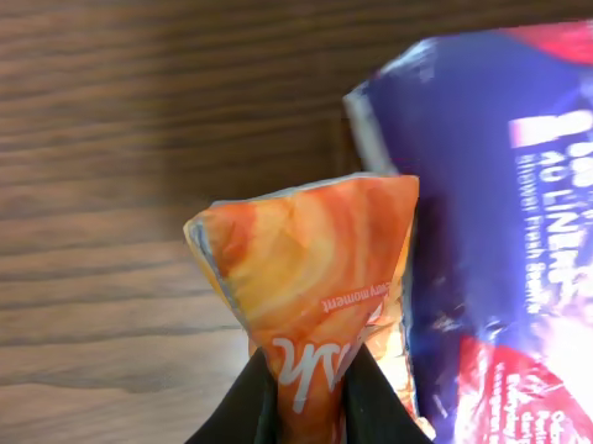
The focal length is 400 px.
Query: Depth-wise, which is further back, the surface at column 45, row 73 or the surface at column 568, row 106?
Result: Of the surface at column 45, row 73 and the surface at column 568, row 106, the one sitting further away is the surface at column 45, row 73.
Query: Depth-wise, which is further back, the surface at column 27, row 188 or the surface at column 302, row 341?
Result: Of the surface at column 27, row 188 and the surface at column 302, row 341, the one sitting further away is the surface at column 27, row 188.
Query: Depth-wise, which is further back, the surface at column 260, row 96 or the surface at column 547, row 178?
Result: Of the surface at column 260, row 96 and the surface at column 547, row 178, the one sitting further away is the surface at column 260, row 96.
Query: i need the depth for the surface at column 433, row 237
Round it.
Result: Along the camera's viewing axis, the surface at column 433, row 237 is 9 centimeters out.
